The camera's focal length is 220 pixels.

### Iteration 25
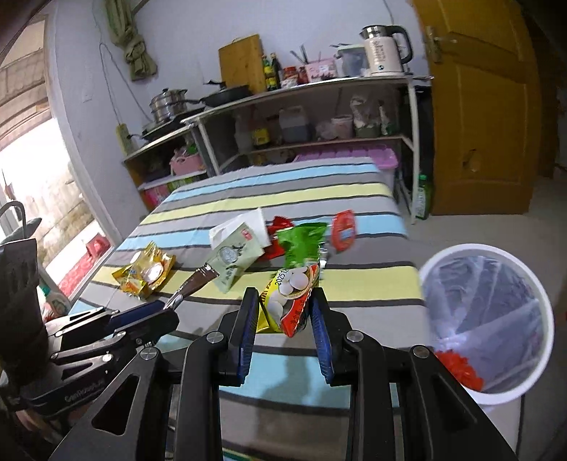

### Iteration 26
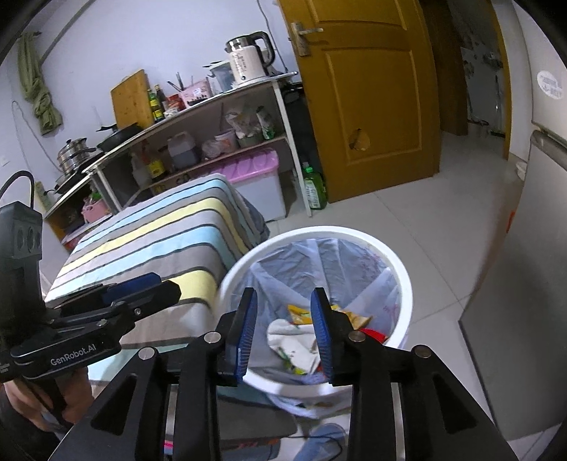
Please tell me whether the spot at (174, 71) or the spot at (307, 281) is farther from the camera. Between the spot at (174, 71) and the spot at (307, 281), the one lying at greater depth is the spot at (174, 71).
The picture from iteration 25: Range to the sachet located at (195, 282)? The photo places the sachet located at (195, 282) at a depth of 0.167 meters.
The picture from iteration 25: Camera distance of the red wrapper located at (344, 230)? The depth at the red wrapper located at (344, 230) is 0.253 meters.
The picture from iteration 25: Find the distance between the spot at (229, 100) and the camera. Along the camera's viewing axis, the spot at (229, 100) is 1.030 meters out.
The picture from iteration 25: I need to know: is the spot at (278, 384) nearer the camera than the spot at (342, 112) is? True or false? true
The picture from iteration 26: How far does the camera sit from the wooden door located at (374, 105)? The depth at the wooden door located at (374, 105) is 0.933 meters.
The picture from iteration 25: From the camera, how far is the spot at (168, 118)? The photo places the spot at (168, 118) at a depth of 1.035 meters.
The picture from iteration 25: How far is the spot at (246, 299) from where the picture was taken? Looking through the camera, the spot at (246, 299) is about 0.106 meters away.
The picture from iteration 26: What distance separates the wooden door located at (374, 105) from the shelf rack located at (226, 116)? From the wooden door located at (374, 105) to the shelf rack located at (226, 116) it is 0.752 meters.
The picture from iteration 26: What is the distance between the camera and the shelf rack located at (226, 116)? Along the camera's viewing axis, the shelf rack located at (226, 116) is 0.997 meters out.
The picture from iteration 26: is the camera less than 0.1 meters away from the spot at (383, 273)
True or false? false
